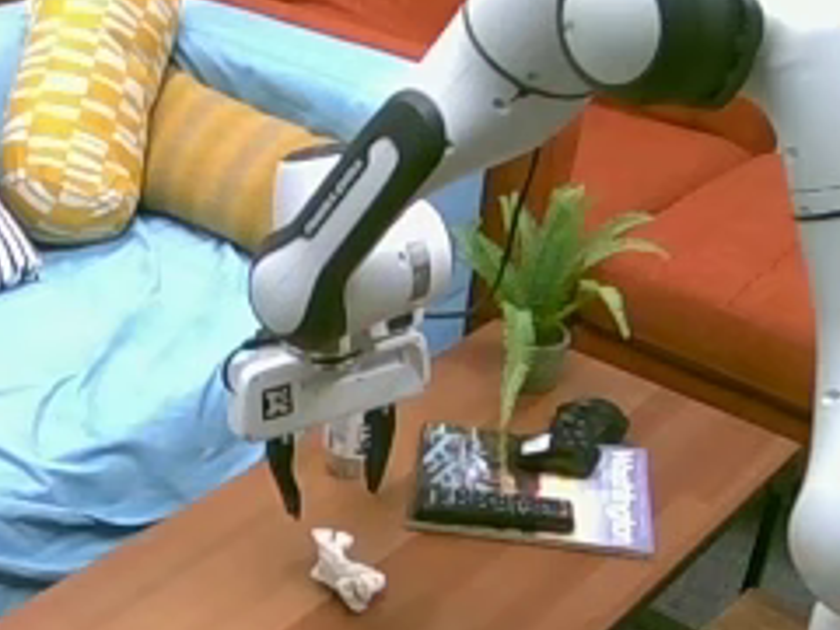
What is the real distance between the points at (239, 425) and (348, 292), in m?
0.220
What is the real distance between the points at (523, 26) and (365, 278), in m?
0.256
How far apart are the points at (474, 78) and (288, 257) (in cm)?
20.8
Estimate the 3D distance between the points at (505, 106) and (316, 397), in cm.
40.0
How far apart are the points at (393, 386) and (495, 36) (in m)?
0.451
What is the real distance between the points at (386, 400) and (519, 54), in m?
0.461
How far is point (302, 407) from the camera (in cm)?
127.5
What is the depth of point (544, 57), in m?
0.899
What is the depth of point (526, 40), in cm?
89.5
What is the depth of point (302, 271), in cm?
106.6
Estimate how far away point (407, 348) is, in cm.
129.8
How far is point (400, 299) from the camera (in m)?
1.126
